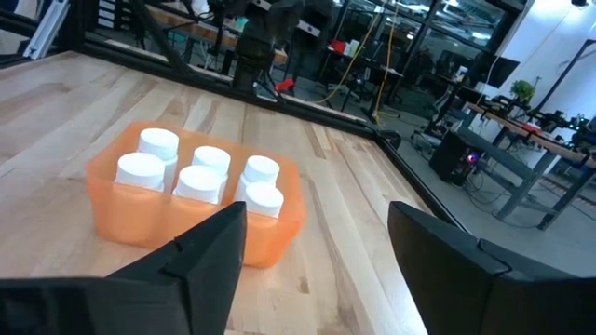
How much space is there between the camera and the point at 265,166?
0.925ft

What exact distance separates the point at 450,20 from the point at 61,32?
4.56 m

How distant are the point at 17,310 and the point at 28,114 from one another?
1.535 ft

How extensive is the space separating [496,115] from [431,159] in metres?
0.80

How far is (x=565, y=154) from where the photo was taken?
251.3cm

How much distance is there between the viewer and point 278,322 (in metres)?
0.25

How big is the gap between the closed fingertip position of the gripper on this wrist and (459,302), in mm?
50

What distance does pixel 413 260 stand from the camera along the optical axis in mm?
89

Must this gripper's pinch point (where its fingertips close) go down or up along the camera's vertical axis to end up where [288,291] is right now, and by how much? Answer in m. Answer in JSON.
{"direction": "down", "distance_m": 0.098}

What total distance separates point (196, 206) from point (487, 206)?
11.345 ft

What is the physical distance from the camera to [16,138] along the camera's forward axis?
335 mm

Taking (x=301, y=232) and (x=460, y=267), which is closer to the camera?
(x=460, y=267)

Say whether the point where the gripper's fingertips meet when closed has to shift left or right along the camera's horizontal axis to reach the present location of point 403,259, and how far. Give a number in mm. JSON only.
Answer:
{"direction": "right", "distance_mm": 23}

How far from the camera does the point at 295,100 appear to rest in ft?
2.58

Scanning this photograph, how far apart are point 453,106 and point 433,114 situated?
38.8 cm

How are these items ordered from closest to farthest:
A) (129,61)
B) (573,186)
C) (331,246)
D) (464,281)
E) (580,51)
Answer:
(464,281) < (331,246) < (129,61) < (573,186) < (580,51)

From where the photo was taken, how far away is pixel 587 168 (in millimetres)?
2972

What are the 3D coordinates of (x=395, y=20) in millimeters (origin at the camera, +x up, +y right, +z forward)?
(1776, 1212, 3649)

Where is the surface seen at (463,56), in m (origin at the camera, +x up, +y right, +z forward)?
(1.413, 2.150, 3.849)

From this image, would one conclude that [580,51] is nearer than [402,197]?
No

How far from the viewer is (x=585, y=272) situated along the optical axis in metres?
2.47

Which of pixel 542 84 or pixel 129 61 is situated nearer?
pixel 129 61

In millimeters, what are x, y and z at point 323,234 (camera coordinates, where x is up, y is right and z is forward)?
(-83, 35, 376)

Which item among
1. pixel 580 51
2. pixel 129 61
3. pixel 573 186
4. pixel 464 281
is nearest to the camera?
pixel 464 281

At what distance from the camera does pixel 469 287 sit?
6.5 cm

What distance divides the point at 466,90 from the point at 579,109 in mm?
1425

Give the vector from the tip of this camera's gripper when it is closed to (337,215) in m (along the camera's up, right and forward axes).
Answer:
(-0.049, 0.049, 0.316)
